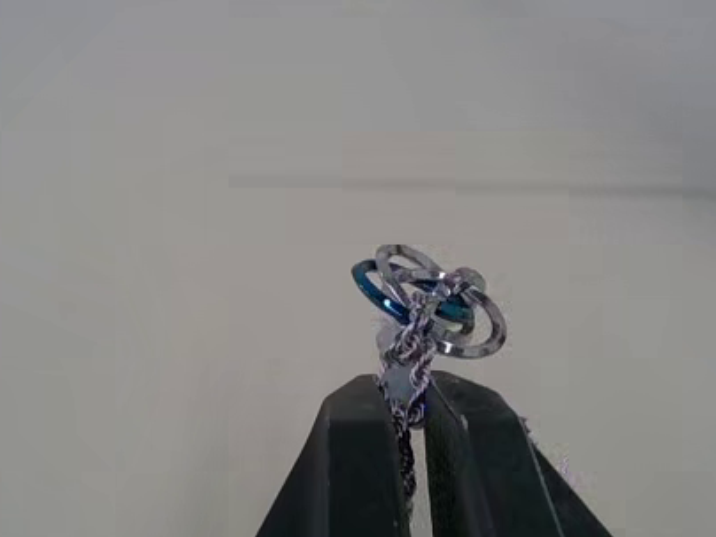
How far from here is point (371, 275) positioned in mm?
111

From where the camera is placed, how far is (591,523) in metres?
0.07

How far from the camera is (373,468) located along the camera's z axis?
6.9 centimetres

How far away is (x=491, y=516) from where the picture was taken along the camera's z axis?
6.4 centimetres

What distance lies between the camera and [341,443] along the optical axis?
73 millimetres

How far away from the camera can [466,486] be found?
68 millimetres

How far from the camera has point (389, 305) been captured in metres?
0.10

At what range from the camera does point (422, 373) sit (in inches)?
3.75

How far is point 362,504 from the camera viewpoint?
0.07 metres
